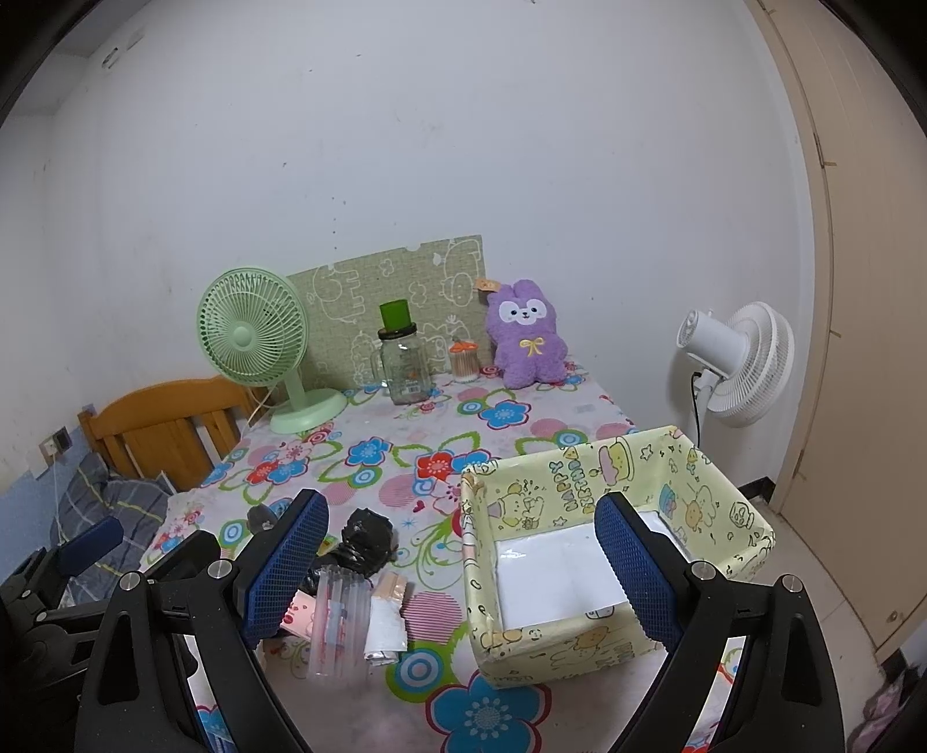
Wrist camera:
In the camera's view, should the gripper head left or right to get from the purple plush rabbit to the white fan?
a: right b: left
a: right

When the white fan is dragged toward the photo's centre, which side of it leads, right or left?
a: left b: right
a: left

